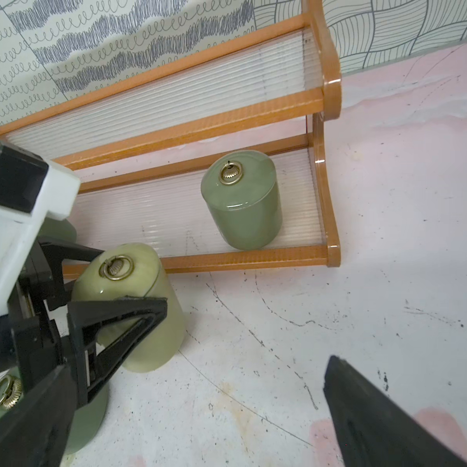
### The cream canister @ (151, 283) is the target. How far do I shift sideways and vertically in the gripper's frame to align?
left by 3.8 centimetres / down by 4.3 centimetres

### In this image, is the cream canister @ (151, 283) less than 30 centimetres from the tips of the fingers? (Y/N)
Y

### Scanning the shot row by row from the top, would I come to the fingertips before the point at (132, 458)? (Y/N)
Y

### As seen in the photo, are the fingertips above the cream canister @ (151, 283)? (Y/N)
N

